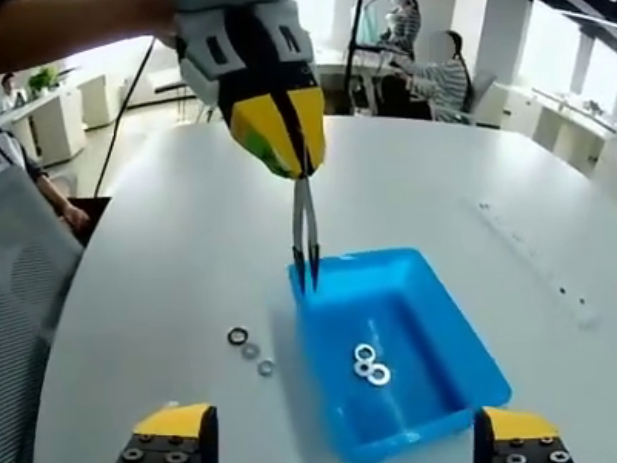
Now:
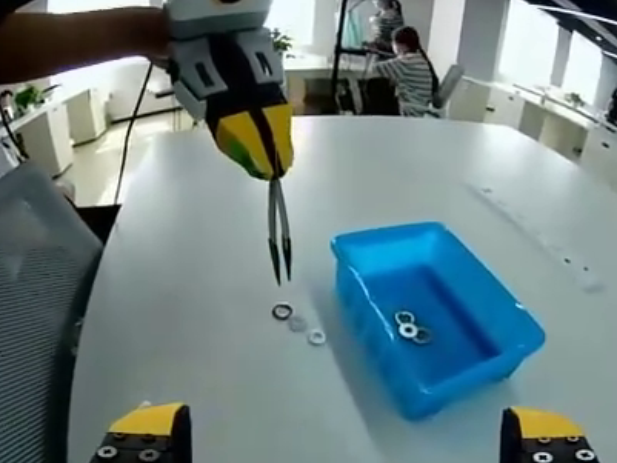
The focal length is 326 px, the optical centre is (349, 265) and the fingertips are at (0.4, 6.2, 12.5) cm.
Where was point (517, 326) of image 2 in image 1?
[484, 377]
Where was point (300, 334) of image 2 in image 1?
[252, 362]
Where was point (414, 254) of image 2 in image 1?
[385, 282]
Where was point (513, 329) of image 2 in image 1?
[479, 380]
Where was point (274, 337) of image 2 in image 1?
[227, 363]
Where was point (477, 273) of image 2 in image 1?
[448, 309]
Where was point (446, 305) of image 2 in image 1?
[414, 341]
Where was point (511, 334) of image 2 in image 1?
[477, 385]
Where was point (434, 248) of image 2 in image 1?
[407, 276]
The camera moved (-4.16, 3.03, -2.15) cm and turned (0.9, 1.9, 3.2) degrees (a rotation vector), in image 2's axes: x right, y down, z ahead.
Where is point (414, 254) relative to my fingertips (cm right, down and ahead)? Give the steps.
Same point in image 1: (385, 282)
Lens distortion: small
Without the rotation = (385, 282) rotated by (-0.9, -1.9, -3.2) degrees = (375, 285)
Shift in x = 375 − 414 = -39 px
Pixels from centre = 375 − 349 = 26 px
Depth = (focal length × move right − pixels from centre × move ahead) / shift = (326 × (-4.16) − 26 × (-2.15)) / (-39) = (-1356.16 − (-55.9)) / (-39) = -1300.26 / (-39) = 33.3 cm
Right of the camera = (x − centre x) × depth / focal length = (414 − 349) × 33.3 / 326 = 6.6 cm
Down from the camera = (y − centre y) × depth / focal length = (254 − 265) × 33.3 / 326 = -1.1 cm
From the fingertips = (right, down, depth) − fingertips = (6.6, -1.1, 33.3) − (0.4, 6.2, 12.5) = (6.2, -7.3, 20.8) cm
Between the fingers? no
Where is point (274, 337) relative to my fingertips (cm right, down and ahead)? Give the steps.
Same point in image 1: (227, 363)
Lens distortion: too large to triangulate
Estimated depth ≈ 26.1 cm
Right of the camera ≈ -6.2 cm
Down from the camera ≈ 6.0 cm
From the fingertips = (right, down, depth) − fingertips = (-6.2, 6.0, 26.1) − (0.4, 6.2, 12.5) = (-6.6, -0.2, 13.6) cm
Between the fingers? no
